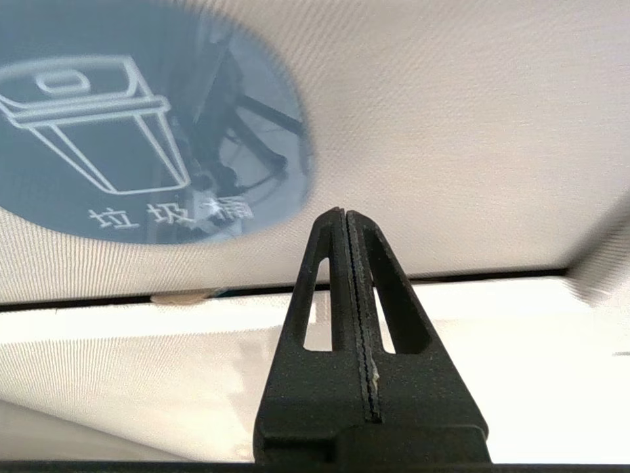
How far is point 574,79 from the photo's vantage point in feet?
0.320

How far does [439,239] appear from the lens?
0.155 meters

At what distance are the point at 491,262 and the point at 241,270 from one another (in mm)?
100

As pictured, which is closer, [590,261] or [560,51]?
[560,51]

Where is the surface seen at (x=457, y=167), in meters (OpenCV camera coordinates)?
(0.040, -0.020, 0.122)

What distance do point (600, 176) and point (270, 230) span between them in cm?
10.3

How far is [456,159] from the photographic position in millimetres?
119

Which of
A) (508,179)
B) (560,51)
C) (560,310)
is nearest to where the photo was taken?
(560,51)

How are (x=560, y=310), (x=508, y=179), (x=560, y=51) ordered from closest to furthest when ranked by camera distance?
1. (x=560, y=51)
2. (x=508, y=179)
3. (x=560, y=310)

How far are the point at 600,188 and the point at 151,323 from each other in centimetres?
18.1

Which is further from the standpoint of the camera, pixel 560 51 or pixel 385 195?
pixel 385 195

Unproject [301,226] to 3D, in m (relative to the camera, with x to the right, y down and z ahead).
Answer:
(-0.005, -0.003, 0.146)

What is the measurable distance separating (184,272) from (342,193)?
7.9 cm

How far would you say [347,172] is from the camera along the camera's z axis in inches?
4.84

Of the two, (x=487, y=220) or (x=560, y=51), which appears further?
(x=487, y=220)

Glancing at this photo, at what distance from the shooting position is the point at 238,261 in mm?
165

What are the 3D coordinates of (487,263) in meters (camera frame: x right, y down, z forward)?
(0.068, 0.011, 0.170)

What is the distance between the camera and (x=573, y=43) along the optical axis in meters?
0.092

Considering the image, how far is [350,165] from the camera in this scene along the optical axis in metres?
0.120

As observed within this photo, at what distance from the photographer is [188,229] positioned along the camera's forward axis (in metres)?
0.145

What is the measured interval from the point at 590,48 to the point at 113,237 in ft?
0.482

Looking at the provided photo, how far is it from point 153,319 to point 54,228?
2.57 inches

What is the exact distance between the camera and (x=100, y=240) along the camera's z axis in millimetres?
149
